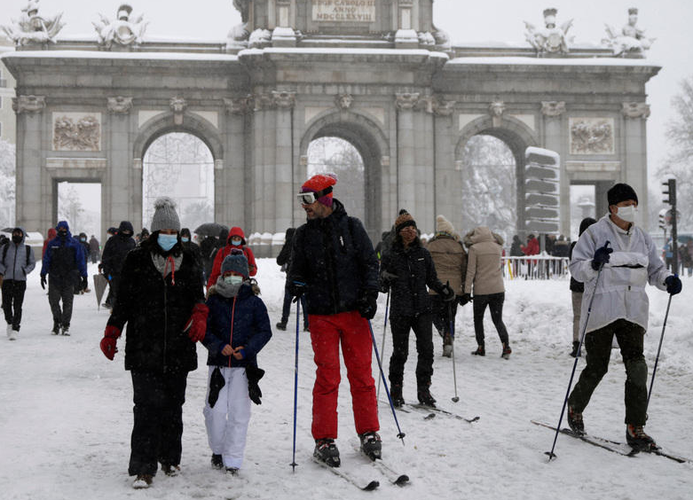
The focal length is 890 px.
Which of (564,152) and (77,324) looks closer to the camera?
(77,324)

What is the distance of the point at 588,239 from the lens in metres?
6.99

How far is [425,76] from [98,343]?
25.3 m

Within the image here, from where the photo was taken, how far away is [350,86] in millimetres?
35828

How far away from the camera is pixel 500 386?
32.6ft

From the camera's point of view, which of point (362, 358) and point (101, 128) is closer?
point (362, 358)

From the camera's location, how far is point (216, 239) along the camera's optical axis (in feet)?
55.3

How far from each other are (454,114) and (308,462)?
33.3 meters

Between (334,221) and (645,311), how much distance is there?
2.49m

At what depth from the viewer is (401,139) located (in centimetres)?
3615

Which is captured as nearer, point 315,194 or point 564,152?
point 315,194

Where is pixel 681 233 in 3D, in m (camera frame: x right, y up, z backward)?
(28.78, 1.41, -75.60)

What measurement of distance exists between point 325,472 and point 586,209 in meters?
34.3

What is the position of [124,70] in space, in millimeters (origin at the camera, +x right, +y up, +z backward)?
(-9316, 7550, -37119)

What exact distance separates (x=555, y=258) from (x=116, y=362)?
1838cm

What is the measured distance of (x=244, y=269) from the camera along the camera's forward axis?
20.8 feet

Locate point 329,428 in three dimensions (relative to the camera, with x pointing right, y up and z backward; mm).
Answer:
(-122, -1299, -6503)

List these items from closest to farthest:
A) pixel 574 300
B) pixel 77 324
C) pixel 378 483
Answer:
pixel 378 483
pixel 574 300
pixel 77 324

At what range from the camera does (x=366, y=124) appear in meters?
36.2

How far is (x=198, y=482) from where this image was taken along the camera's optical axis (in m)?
5.92

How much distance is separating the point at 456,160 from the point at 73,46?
17.1 metres

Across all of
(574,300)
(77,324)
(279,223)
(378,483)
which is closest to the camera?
(378,483)

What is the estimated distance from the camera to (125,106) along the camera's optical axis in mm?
37023
